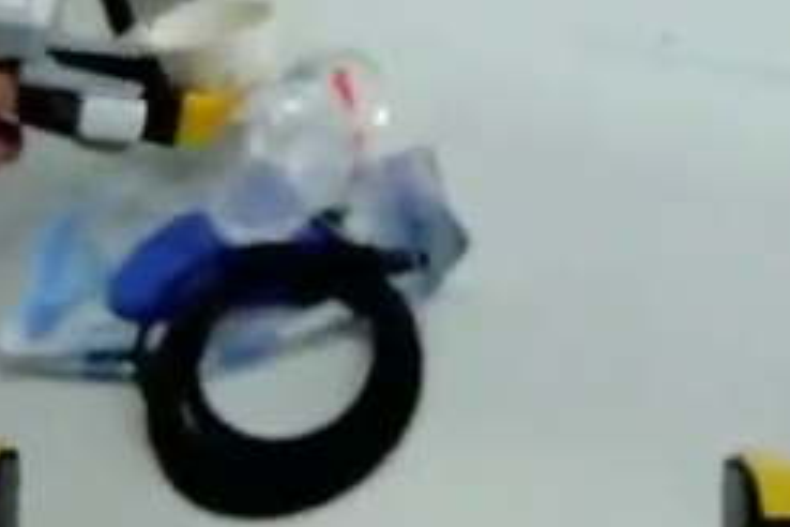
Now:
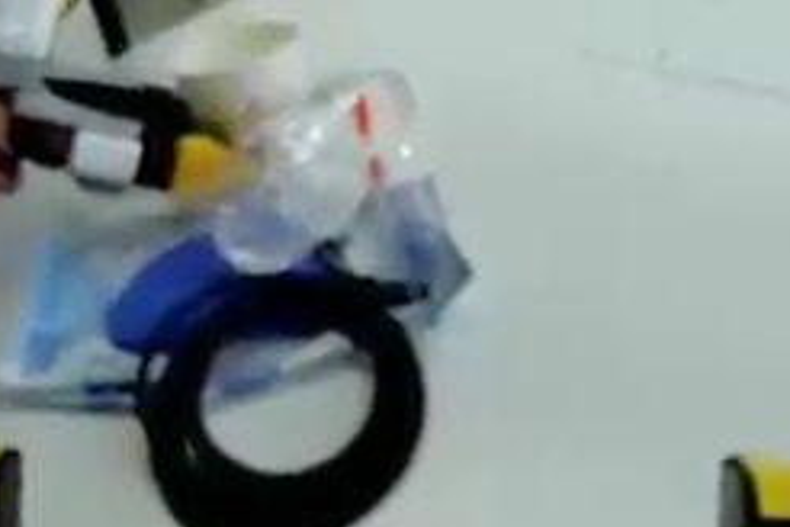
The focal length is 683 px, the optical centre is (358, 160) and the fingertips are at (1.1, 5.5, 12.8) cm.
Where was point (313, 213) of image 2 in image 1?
[305, 185]
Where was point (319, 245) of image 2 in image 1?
[318, 215]
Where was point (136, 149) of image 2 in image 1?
[141, 110]
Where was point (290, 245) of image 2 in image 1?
[288, 215]
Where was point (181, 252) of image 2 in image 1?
[180, 224]
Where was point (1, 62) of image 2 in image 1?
[4, 34]
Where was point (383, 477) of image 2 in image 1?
[381, 442]
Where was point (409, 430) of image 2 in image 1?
[407, 396]
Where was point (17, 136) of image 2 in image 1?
[24, 104]
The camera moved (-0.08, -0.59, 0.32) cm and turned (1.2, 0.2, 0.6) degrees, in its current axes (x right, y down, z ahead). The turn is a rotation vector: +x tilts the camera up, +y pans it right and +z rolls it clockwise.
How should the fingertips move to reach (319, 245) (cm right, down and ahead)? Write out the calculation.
In image 1: (318, 215)
Lens distortion: small
Without the rotation = (318, 215) rotated by (-1.2, -0.2, -0.6) degrees = (316, 230)
Parallax in y = 230 - 245 = -15 px
Pixels from centre = 230 - 160 = 70 px
Depth = (focal length * move down - pixels from centre * move ahead) / parallax = (683 * (-0.59) - 70 * 0.32) / (-15) = (-402.97 - 22.4) / (-15) = -425.37 / (-15) = 28.4 cm
Right of the camera = (x - centre x) * depth / focal length = (319 - 358) * 28.4 / 683 = -1.6 cm
Down from the camera = (y - centre y) * depth / focal length = (245 - 160) * 28.4 / 683 = 3.5 cm
From the fingertips = (right, down, depth) - fingertips = (-1.6, 3.5, 28.4) - (1.1, 5.5, 12.8) = (-2.7, -2.0, 15.6) cm
Would the fingertips close on that exact spot? no
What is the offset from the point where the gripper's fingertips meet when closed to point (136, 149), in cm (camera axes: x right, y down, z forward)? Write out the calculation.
In image 1: (141, 110)
Lens distortion: too large to triangulate
Estimated depth ≈ 31.5 cm
Right of the camera ≈ -10.6 cm
Down from the camera ≈ -0.6 cm
From the fingertips = (right, down, depth) - fingertips = (-10.6, -0.6, 31.5) - (1.1, 5.5, 12.8) = (-11.7, -6.1, 18.7) cm
Would the fingertips close on that exact spot? no
